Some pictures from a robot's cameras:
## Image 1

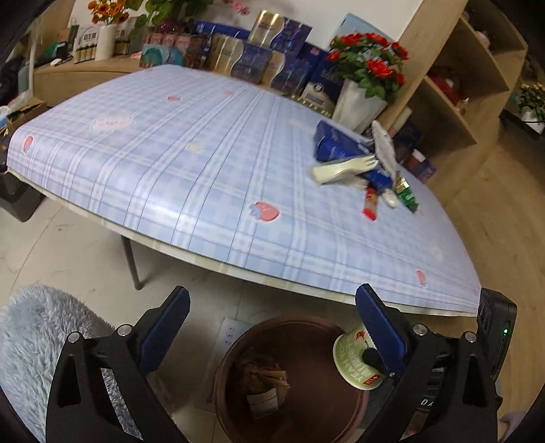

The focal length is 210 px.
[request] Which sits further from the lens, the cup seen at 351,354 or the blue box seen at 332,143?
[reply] The blue box.
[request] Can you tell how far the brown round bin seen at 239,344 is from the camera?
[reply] 9.8 inches.
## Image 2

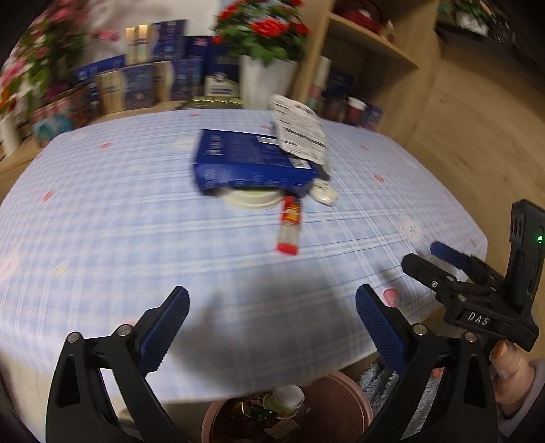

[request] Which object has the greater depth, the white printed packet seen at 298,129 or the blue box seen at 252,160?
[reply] The white printed packet.
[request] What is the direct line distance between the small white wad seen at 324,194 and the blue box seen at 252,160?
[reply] 4.1 inches.
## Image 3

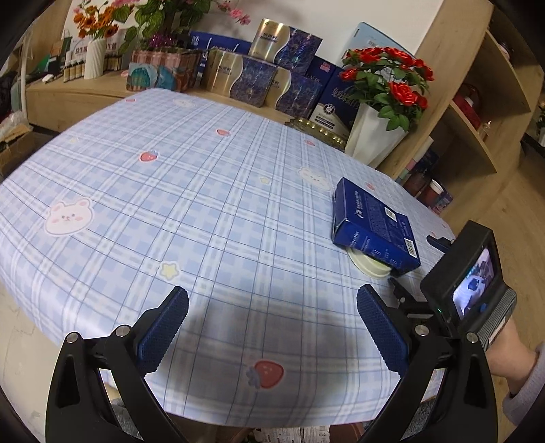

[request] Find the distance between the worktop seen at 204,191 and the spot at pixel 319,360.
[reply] 8.7 inches.
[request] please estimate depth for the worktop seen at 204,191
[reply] 9.5 inches.
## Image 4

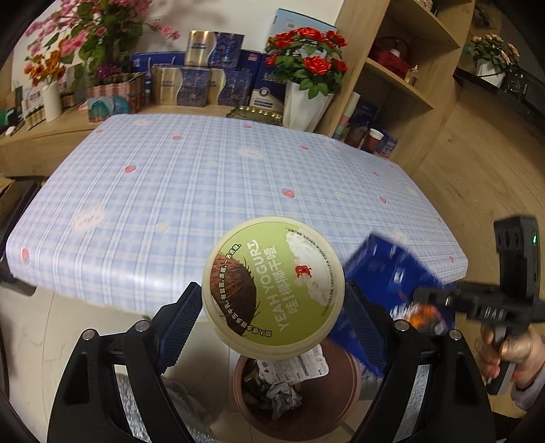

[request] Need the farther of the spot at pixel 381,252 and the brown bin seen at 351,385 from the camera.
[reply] The brown bin seen at 351,385.
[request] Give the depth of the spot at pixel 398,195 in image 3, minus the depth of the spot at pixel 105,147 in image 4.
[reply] 6.5 inches.
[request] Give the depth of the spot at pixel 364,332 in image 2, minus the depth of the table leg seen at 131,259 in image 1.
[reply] -9.2 inches.
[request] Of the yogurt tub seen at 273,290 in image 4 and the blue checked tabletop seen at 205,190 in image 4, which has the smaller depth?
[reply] The yogurt tub.
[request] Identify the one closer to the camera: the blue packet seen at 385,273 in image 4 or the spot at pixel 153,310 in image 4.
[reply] The blue packet seen at 385,273 in image 4.
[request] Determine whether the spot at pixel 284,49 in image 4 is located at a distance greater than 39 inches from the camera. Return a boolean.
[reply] False
